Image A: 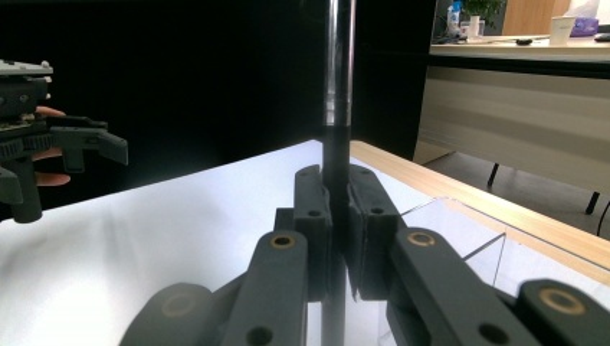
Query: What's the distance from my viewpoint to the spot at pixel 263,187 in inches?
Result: 17.6
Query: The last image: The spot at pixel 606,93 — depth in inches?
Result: 40.6
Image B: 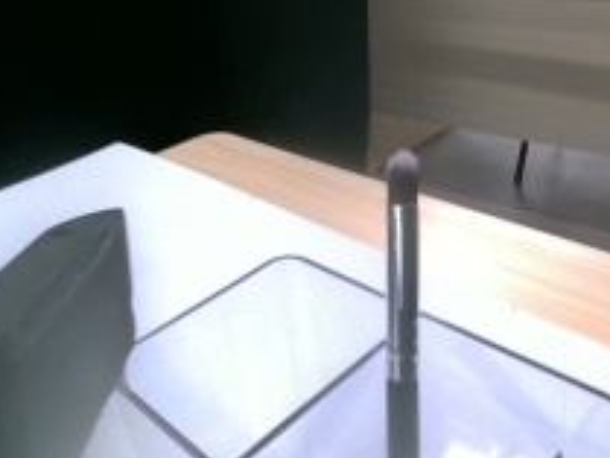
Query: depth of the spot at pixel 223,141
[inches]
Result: 23.4
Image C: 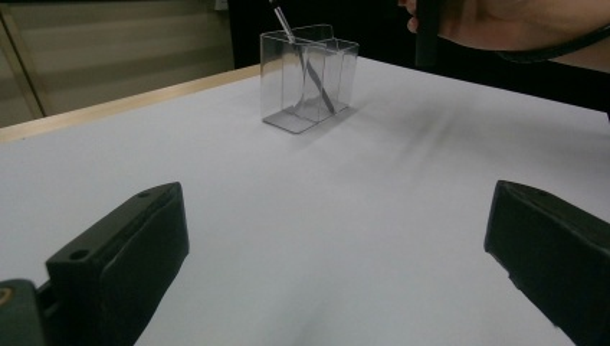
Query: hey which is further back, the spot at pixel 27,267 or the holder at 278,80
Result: holder at 278,80
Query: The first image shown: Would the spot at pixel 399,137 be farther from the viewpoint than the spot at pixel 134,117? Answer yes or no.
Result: yes
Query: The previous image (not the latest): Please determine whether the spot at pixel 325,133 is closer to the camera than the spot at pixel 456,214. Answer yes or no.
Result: no
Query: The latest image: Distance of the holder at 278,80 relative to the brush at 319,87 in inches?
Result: 2.0
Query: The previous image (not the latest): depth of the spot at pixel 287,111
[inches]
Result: 49.2
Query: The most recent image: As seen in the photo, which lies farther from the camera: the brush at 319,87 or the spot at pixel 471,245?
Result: brush at 319,87
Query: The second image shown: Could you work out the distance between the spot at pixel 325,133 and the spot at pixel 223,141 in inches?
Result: 29.3
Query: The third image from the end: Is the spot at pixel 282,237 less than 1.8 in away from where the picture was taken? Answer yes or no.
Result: no
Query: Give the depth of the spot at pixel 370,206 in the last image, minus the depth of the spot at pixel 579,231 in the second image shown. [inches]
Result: -49.1
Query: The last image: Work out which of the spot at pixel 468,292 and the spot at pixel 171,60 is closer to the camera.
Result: spot at pixel 468,292
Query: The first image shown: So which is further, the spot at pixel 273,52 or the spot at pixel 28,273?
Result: spot at pixel 273,52
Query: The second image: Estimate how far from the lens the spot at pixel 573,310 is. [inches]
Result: 12.6
